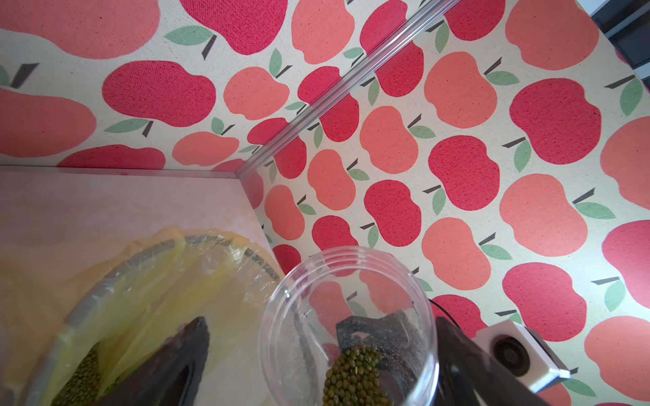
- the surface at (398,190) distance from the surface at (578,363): 556 millimetres
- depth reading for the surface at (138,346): 256 millimetres
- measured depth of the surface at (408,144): 632 millimetres
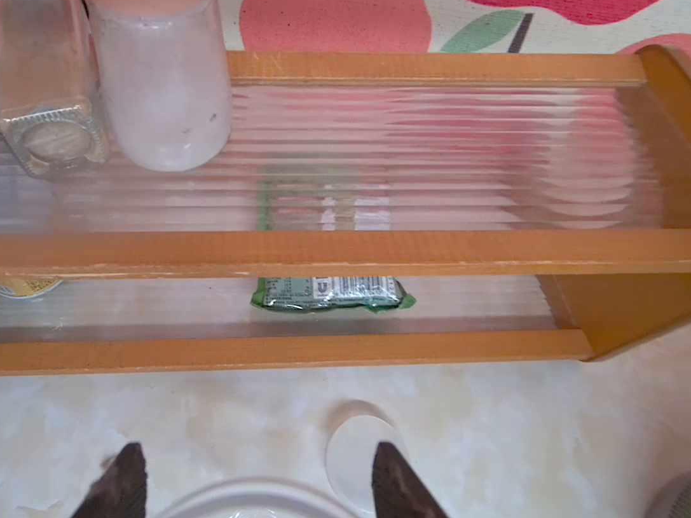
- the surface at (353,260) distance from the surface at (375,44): 284 millimetres
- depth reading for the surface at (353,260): 197 millimetres
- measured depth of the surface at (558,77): 289 millimetres
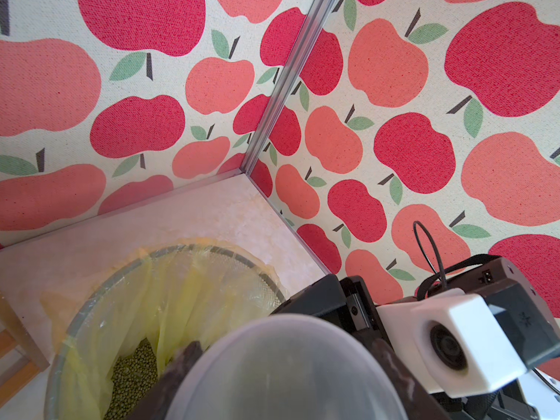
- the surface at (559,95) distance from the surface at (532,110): 34 millimetres
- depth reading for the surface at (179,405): 73 millimetres
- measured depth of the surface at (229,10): 464 millimetres
